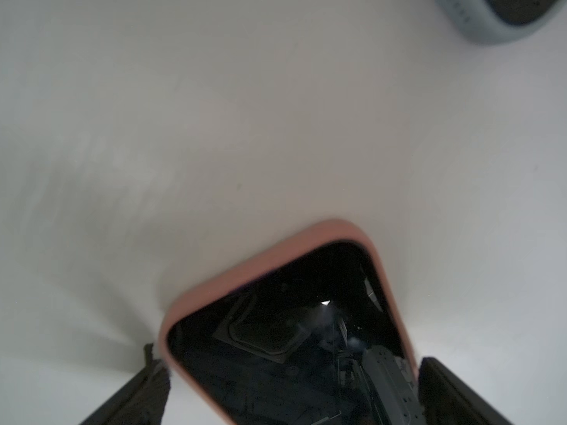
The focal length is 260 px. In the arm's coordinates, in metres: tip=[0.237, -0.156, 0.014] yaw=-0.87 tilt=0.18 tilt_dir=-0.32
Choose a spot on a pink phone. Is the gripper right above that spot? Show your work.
Pink phone: pixel (284, 339)
Where the gripper would land: (295, 374)
Error right in the image ≈ -0.003 m
Error up in the image ≈ 0.015 m
Image right, in the arm's axes = (cos(yaw), sin(yaw)) = (cos(-0.87), sin(-0.87)) = (0.645, -0.764)
Image up, in the arm's axes = (-sin(yaw), cos(yaw)) = (0.764, 0.645)
Move = error right · image right + error up · image up = -0.003 · (0.645, -0.764) + 0.015 · (0.764, 0.645) = (0.010, 0.012) m
Target = tip + move = (0.237, -0.156) + (0.010, 0.012) = (0.247, -0.144) m
Length of the move = √(0.010² + 0.012²) = 0.016 m
Lined up (within 0.02 m)? 0.016 < 0.02, so yes
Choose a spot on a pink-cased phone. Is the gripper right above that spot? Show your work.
Pink-cased phone: pixel (333, 230)
Where the gripper would land: (295, 374)
Error right in the image ≈ 0.013 m
Error up in the image ≈ 0.052 m
Image right, in the arm's axes = (cos(yaw), sin(yaw)) = (cos(-0.87), sin(-0.87)) = (0.645, -0.764)
Image up, in the arm's axes = (-sin(yaw), cos(yaw)) = (0.764, 0.645)
Move = error right · image right + error up · image up = 0.013 · (0.645, -0.764) + 0.052 · (0.764, 0.645) = (0.048, 0.024) m
Target = tip + move = (0.237, -0.156) + (0.048, 0.024) = (0.285, -0.132) m
Length of the move = √(0.048² + 0.024²) = 0.054 m
Lined up (within 0.02 m)? 0.054 ≥ 0.02, so no
